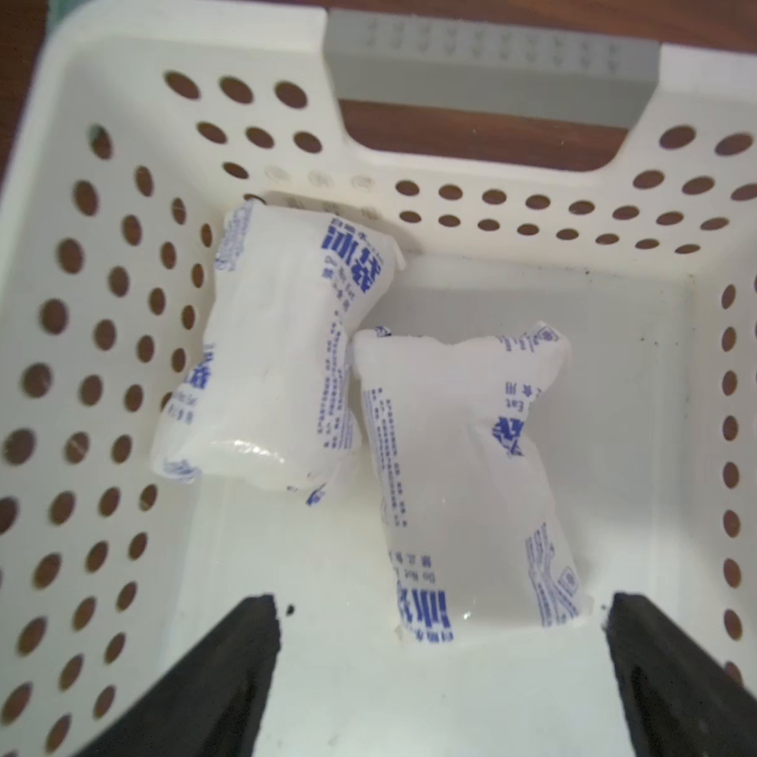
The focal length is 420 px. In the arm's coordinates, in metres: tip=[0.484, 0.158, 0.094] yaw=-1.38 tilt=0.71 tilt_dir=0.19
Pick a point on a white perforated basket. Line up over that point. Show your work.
White perforated basket: pixel (193, 33)
Spot straight below the gripper: (428, 595)
Gap right in the picture ≈ -0.062 m
Gap up in the picture ≈ 0.134 m
Picture right, in the arm's axes = (cos(yaw), sin(yaw)) = (cos(-1.38), sin(-1.38)) = (0.190, -0.982)
Picture up, in the arm's axes = (-sin(yaw), cos(yaw)) = (0.982, 0.190)
Move = gap right · picture right + gap up · picture up = -0.062 · (0.190, -0.982) + 0.134 · (0.982, 0.190) = (0.120, 0.086) m
Goal = tip + move = (0.484, 0.158) + (0.120, 0.086) = (0.604, 0.244) m
Length of the move = √(0.120² + 0.086²) = 0.148 m
Already lined up (within 0.02 m)? 0.148 ≥ 0.02, so no
